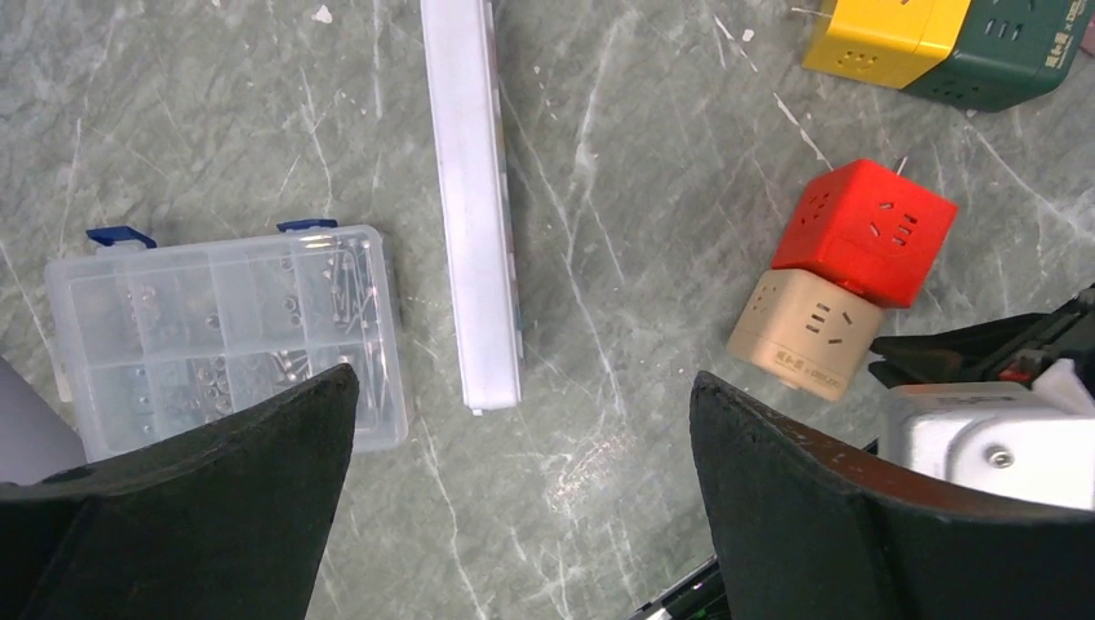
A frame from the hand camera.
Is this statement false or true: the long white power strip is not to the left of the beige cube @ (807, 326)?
false
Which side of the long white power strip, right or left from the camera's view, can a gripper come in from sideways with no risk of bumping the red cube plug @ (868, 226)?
left
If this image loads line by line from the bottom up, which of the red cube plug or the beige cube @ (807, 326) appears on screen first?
the beige cube
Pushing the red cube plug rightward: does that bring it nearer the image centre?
no
